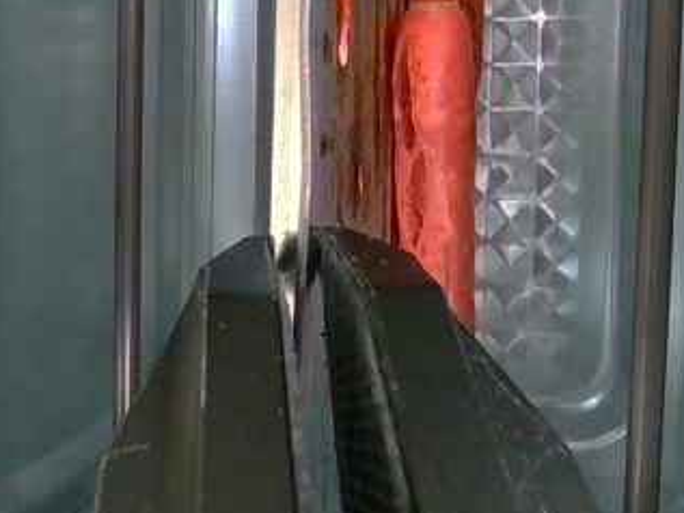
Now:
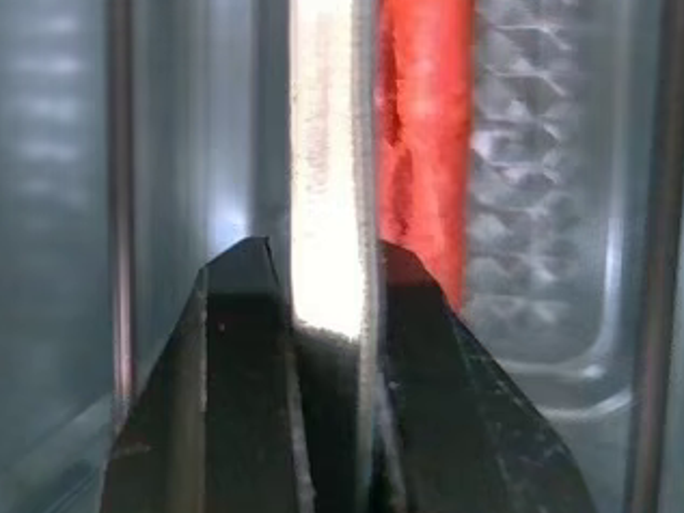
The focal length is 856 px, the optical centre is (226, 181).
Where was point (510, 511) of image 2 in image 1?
on the gripper
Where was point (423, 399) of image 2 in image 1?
on the gripper
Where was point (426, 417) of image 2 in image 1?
on the gripper
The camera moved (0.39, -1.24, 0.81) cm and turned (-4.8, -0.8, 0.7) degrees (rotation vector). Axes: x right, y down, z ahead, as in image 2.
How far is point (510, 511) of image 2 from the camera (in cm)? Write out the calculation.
In image 1: it moves with the camera, so can't triangulate
Depth by eye ≈ 6.0 cm
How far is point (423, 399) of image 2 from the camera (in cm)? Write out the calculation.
In image 1: it moves with the camera, so can't triangulate
Depth by eye ≈ 6.7 cm
